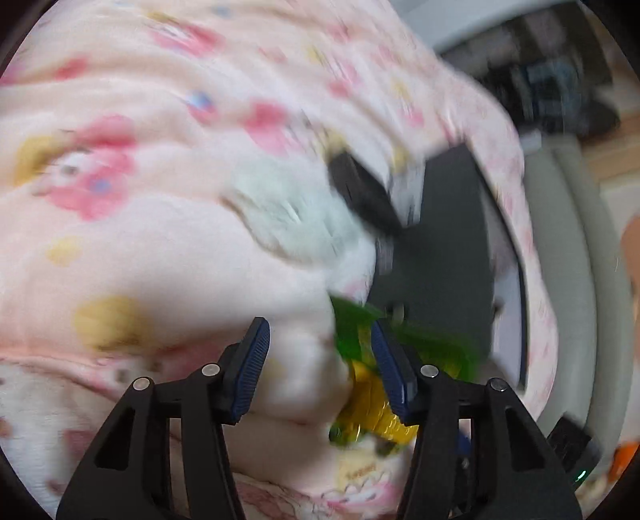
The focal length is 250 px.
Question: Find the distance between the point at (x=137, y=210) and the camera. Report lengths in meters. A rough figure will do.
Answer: Roughly 0.11 meters from the viewpoint.

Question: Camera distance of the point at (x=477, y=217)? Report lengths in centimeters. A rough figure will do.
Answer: Roughly 17 centimeters.

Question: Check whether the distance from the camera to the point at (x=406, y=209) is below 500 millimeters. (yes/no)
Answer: Yes

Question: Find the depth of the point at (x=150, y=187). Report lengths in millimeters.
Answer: 119 millimeters, roughly.

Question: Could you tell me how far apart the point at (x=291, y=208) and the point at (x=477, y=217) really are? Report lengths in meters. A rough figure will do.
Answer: Roughly 0.15 meters in a straight line.

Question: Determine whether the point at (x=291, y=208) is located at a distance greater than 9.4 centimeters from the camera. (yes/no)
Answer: Yes

